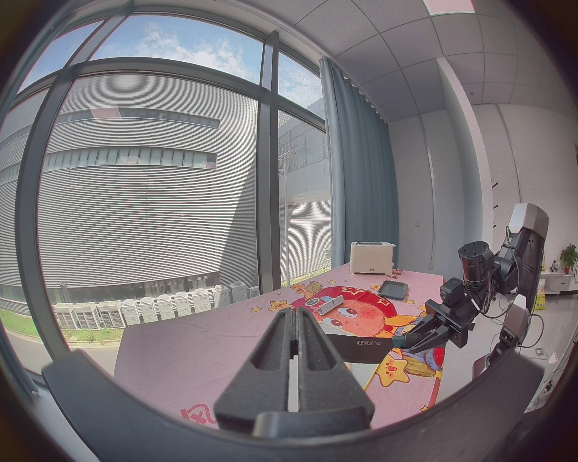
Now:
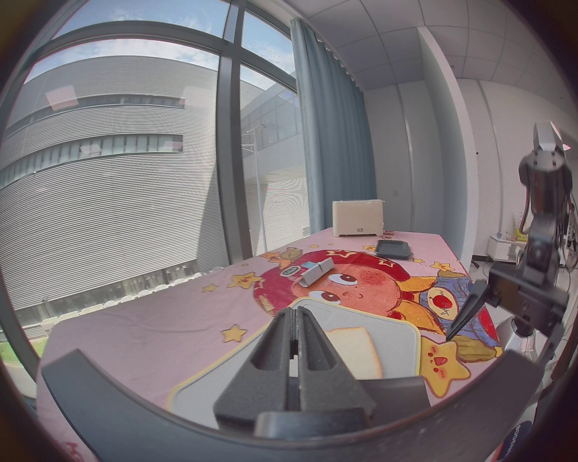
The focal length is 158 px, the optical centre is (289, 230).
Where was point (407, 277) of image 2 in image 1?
[394, 315]
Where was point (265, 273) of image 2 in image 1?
[294, 302]
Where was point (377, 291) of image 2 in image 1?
[368, 322]
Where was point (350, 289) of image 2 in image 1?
[351, 319]
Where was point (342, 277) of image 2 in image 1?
[348, 310]
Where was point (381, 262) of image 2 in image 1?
[380, 300]
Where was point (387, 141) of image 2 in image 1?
[410, 171]
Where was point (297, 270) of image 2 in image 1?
[317, 302]
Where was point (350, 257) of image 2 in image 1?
[358, 294]
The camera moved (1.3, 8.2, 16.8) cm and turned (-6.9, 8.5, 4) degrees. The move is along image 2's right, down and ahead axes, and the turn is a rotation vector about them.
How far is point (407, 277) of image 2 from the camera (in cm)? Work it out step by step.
In image 1: (394, 315)
Lens distortion: too large to triangulate
Depth: about 28.8 cm
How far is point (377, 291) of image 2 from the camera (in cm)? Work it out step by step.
In image 1: (368, 322)
Lens distortion: too large to triangulate
Depth: about 26.1 cm
